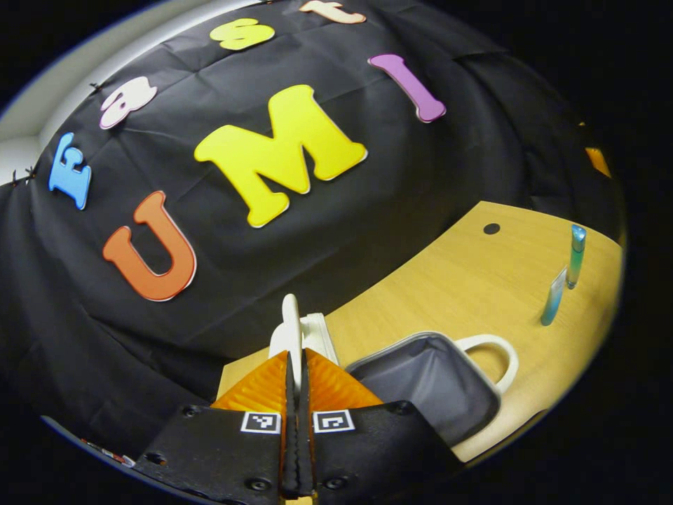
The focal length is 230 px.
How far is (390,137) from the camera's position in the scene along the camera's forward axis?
480 millimetres

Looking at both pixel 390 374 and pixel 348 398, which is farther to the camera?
pixel 390 374

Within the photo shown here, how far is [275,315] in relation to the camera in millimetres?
550

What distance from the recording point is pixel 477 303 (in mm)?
375

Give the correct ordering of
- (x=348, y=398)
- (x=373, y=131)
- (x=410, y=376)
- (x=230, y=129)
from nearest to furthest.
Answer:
(x=348, y=398) → (x=410, y=376) → (x=230, y=129) → (x=373, y=131)

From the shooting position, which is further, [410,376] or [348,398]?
[410,376]

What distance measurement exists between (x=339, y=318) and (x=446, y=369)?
0.321 m

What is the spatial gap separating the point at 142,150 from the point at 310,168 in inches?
17.92

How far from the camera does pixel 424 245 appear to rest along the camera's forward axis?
1.961 ft

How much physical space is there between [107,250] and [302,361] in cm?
69.2

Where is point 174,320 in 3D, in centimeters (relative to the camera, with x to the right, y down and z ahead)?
(-45.4, 22.6, 48.3)

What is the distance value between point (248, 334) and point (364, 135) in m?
0.671

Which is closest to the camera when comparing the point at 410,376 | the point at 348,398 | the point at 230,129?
the point at 348,398

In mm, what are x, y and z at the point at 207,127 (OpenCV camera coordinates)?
(-286, -343, 380)

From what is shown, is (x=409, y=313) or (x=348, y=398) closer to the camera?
(x=348, y=398)

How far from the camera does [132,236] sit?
0.404m

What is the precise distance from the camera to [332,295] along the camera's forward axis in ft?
1.865

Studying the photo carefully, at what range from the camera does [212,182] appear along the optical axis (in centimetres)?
42.8

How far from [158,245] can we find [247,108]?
1.485ft

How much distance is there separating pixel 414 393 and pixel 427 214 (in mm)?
483

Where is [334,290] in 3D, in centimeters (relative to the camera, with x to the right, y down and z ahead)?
(-0.3, 10.9, 56.4)

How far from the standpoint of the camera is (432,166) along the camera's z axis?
529 mm

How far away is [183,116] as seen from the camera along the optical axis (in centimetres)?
35.0
